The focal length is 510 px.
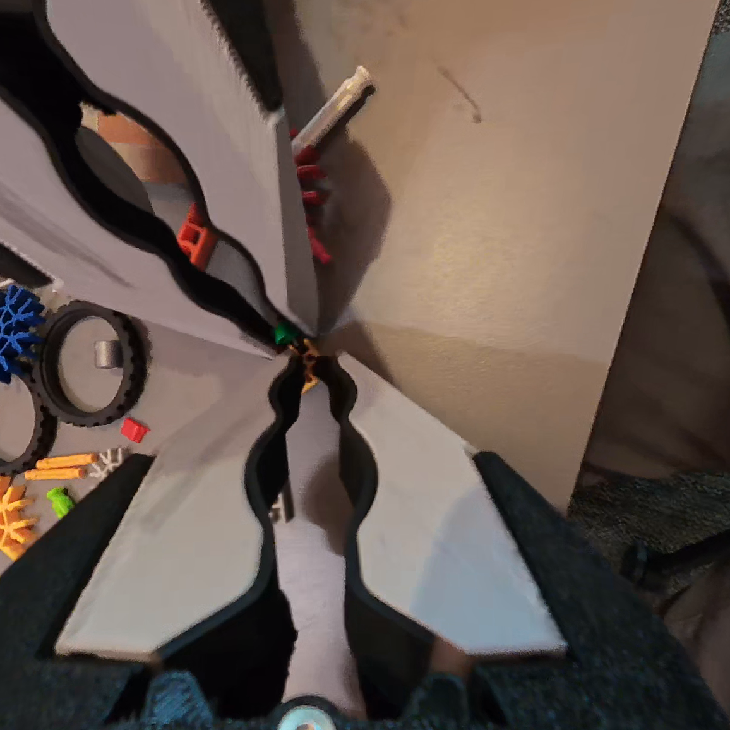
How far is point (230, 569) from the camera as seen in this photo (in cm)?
6.9

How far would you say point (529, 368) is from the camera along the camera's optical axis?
0.461 feet

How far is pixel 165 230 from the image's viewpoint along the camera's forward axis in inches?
4.83

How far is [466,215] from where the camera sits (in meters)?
0.148

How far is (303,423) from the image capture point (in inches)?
6.10

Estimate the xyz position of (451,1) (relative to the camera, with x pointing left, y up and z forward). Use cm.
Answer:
(-2.2, 9.9, 15.4)

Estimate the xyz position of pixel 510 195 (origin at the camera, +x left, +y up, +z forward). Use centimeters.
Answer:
(-3.7, 4.4, 14.6)

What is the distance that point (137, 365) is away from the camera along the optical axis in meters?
0.166

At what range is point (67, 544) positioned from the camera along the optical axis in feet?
0.231

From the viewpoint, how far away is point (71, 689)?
0.053m

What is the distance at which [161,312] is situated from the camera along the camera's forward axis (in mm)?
123
